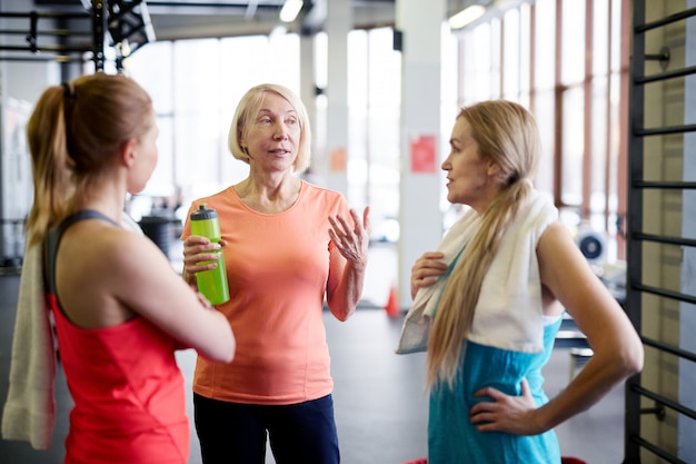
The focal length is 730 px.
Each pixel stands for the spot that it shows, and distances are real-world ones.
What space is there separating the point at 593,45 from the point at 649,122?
6.62 m

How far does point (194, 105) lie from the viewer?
51.4 ft

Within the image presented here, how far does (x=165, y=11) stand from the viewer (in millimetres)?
14531

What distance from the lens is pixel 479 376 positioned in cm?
135

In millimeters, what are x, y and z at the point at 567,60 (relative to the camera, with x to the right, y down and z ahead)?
(2977, -2321, 9867)

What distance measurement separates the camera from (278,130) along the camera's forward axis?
1.88 m

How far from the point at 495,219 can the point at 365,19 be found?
13.8 meters

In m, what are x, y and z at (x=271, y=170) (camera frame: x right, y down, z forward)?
(-0.20, -0.16, 1.90)

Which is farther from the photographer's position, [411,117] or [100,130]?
[411,117]

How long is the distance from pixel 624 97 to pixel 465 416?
7.76 m

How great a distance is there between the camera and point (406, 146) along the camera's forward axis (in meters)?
7.04

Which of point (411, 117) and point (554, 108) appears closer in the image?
point (411, 117)

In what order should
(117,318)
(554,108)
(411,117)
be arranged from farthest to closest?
(554,108)
(411,117)
(117,318)

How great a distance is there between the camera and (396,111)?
14930mm

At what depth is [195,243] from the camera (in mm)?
1649

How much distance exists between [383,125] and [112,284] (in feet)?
45.7

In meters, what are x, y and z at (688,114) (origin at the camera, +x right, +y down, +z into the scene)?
(1.31, -0.45, 2.80)

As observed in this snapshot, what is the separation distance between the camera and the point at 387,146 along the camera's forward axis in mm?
14930

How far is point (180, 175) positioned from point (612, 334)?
15.1 metres

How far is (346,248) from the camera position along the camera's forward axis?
1.79 m

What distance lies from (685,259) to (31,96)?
37.5 feet

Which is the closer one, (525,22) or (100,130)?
(100,130)

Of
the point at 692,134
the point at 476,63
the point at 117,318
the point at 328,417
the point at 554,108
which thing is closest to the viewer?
the point at 117,318
